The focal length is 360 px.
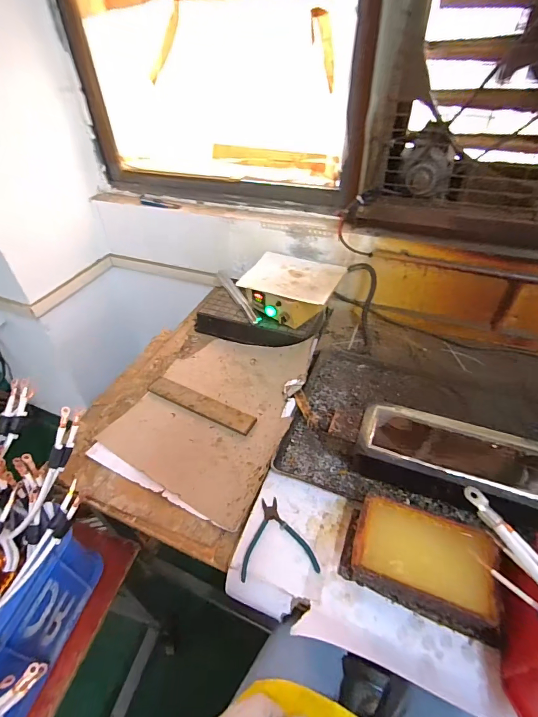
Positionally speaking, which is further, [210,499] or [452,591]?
[210,499]

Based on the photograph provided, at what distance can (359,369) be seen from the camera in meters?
0.943

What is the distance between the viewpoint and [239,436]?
82.5 cm

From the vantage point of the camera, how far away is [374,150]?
35.12 inches

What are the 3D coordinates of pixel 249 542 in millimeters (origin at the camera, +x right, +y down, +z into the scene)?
(-34, 321, 615)

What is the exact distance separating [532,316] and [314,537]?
828 mm

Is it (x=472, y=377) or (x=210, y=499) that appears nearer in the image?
(x=210, y=499)

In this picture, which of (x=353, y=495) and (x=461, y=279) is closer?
(x=353, y=495)

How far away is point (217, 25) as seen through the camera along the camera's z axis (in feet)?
3.092

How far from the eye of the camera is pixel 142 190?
1325 millimetres

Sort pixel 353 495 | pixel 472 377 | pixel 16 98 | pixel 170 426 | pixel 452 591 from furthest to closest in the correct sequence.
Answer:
1. pixel 16 98
2. pixel 472 377
3. pixel 170 426
4. pixel 353 495
5. pixel 452 591

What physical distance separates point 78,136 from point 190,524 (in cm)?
130.2

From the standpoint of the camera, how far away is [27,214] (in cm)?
117.4

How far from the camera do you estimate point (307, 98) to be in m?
0.968

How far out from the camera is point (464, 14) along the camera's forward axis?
938 mm

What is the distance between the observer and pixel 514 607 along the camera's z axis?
1.652ft

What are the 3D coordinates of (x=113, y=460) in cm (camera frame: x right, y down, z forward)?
(-34.4, 22.9, 78.5)

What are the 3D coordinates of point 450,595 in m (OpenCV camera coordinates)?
(0.265, 0.347, 0.520)

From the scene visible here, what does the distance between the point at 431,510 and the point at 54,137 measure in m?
1.499

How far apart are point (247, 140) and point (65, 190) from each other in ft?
2.175

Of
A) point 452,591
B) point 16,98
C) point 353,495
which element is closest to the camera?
point 452,591

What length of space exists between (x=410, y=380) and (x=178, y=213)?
0.878 metres

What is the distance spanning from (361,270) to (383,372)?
0.327 m
